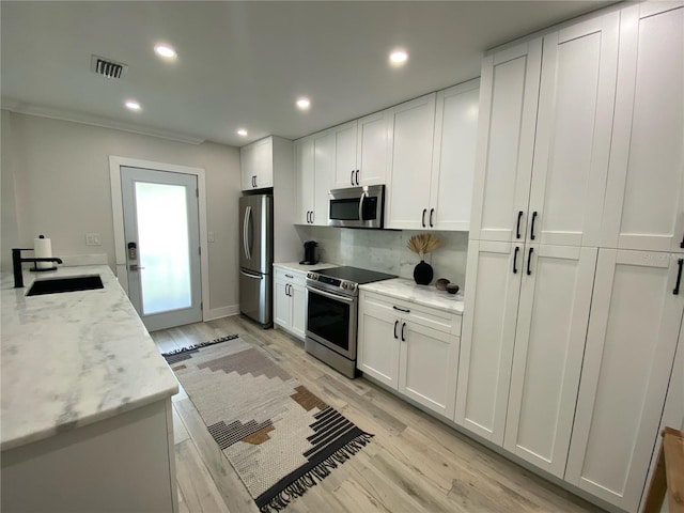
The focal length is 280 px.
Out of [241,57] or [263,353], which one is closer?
[241,57]

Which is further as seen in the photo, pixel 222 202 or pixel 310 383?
pixel 222 202

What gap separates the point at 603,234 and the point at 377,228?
63.6 inches

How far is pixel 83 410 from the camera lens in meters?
0.73

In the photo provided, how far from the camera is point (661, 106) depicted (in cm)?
123

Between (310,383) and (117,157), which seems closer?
(310,383)

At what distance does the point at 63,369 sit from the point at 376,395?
211 centimetres

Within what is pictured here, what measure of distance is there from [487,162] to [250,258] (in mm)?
3110

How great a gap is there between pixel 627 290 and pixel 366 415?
1.80 m

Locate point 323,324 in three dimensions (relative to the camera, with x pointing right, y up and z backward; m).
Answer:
(-0.19, -0.70, -2.93)

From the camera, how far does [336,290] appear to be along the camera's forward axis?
2.72 metres

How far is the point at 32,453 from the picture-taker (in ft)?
2.24

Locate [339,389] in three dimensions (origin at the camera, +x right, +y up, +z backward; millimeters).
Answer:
(-24, -1185, -2518)

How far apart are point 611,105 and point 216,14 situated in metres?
2.00

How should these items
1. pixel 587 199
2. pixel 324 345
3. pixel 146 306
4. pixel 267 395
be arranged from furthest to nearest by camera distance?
1. pixel 146 306
2. pixel 324 345
3. pixel 267 395
4. pixel 587 199

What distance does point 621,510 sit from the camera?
1.44m

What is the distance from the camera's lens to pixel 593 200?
4.57ft

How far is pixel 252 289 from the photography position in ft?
12.9

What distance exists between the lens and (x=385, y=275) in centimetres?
300

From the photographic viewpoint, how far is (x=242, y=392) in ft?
7.95

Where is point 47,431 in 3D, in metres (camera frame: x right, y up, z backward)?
(-0.69, -0.41, -0.67)

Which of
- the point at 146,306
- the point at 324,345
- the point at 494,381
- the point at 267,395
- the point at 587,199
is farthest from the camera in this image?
the point at 146,306

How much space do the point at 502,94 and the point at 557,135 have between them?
402 mm
